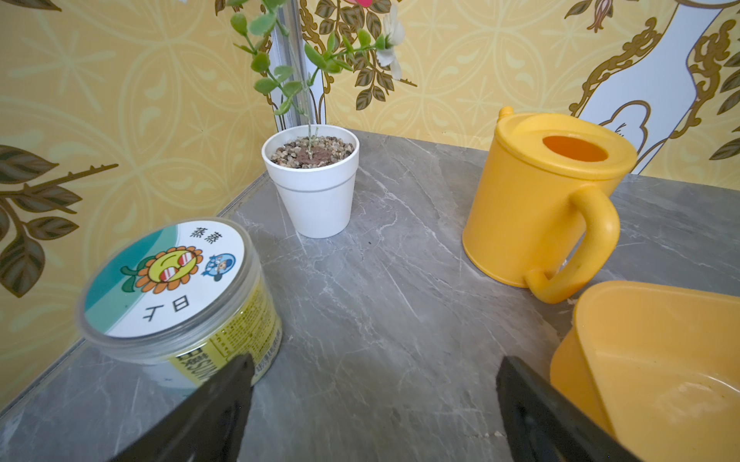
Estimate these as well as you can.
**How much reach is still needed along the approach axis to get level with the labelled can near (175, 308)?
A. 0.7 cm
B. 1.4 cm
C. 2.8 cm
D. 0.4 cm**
C

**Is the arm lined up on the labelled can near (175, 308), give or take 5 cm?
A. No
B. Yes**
A

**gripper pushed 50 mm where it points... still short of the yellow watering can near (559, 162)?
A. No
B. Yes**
B

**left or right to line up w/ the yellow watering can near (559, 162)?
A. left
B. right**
B

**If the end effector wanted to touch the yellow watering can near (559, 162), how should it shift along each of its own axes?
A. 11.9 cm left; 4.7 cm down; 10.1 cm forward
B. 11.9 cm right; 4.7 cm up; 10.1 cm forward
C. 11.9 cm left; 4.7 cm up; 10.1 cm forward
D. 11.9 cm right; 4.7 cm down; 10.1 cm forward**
B

